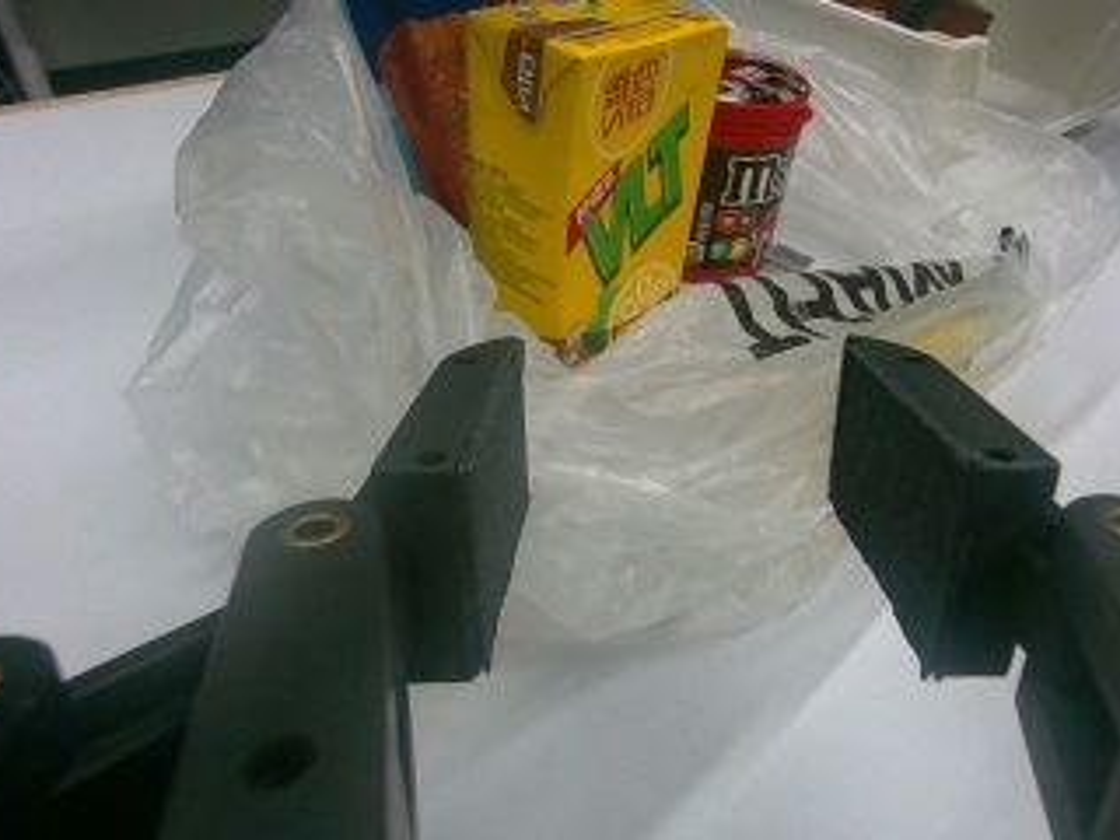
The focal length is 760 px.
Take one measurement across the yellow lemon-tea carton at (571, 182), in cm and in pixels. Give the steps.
Real span ≈ 7.3 cm
Endpoints: (467, 182), (698, 182)
Span in the image = 698 − 467 = 231 px
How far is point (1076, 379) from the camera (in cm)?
29.3
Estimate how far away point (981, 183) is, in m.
0.318
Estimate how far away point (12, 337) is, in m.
0.239
